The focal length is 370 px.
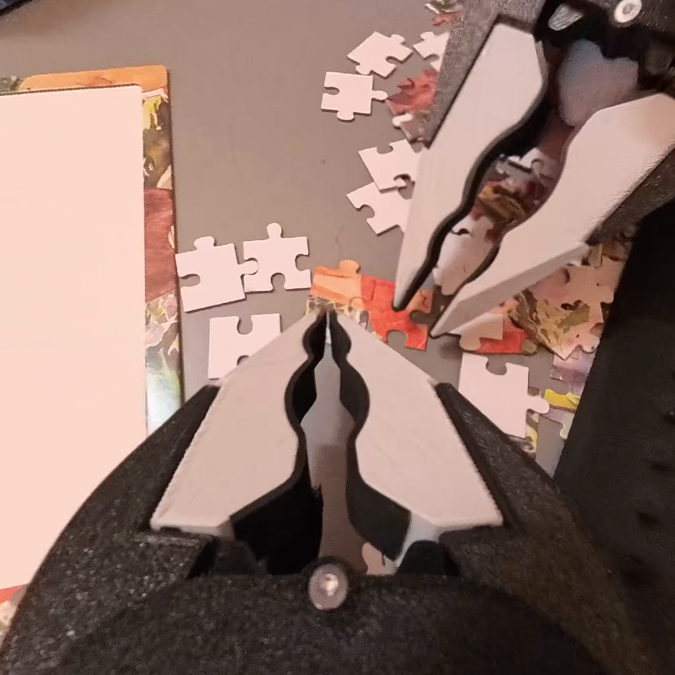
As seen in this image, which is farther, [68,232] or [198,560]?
[68,232]

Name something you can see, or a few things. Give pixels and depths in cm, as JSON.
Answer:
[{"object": "white puzzle board", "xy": [14, 290], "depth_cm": 18.2}]

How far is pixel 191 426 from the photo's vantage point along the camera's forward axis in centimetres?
8.2

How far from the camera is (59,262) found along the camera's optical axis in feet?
0.619

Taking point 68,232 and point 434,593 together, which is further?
point 68,232

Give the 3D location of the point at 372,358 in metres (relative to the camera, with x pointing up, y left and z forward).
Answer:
(-0.006, -0.010, 0.105)

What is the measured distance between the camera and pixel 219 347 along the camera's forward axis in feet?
0.578

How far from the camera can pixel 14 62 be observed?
0.791 feet

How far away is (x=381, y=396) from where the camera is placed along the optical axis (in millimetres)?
91

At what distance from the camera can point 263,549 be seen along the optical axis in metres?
0.069

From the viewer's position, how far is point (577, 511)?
0.468 feet

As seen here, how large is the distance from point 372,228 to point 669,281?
0.147 m

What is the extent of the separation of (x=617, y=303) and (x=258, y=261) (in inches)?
7.27

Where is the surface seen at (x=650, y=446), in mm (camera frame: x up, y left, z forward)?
(-44, -126, 149)

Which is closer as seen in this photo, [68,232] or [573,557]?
[573,557]

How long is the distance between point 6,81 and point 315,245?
0.226m

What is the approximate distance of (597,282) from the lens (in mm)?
197

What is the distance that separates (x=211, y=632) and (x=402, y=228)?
195 mm
